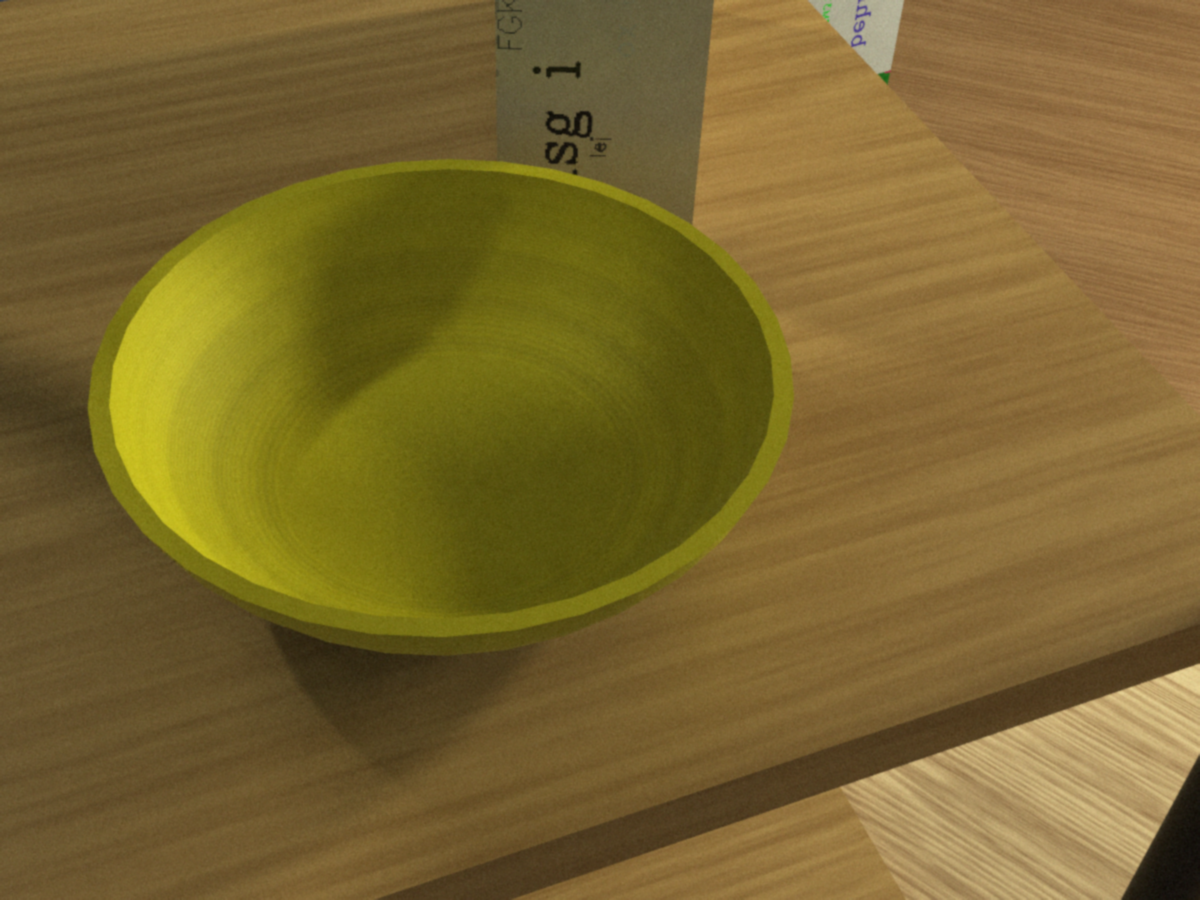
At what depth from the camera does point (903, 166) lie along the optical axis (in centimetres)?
32.4

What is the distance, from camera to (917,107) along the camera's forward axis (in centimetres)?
75.7

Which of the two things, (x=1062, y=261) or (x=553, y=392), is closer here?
(x=553, y=392)

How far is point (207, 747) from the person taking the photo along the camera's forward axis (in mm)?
219

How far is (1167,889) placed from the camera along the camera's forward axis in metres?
0.310

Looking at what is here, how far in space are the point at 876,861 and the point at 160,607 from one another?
278 mm

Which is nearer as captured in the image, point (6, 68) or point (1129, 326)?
point (6, 68)

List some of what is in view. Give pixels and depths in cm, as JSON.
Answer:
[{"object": "bowl", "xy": [441, 404], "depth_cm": 26.4}]

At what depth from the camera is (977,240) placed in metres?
0.308

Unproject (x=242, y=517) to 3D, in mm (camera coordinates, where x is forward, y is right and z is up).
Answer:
(240, -55, -10)

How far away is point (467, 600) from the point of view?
9.22 inches

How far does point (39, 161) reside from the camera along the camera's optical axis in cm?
31.5

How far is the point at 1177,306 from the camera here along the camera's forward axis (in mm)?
658

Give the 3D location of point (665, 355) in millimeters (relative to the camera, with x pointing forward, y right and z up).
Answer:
(263, 11, 16)

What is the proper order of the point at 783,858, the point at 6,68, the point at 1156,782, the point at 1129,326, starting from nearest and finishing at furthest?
the point at 6,68
the point at 783,858
the point at 1156,782
the point at 1129,326

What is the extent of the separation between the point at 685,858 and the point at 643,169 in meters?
0.232

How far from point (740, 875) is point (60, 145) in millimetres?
269

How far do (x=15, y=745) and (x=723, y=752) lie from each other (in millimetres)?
99
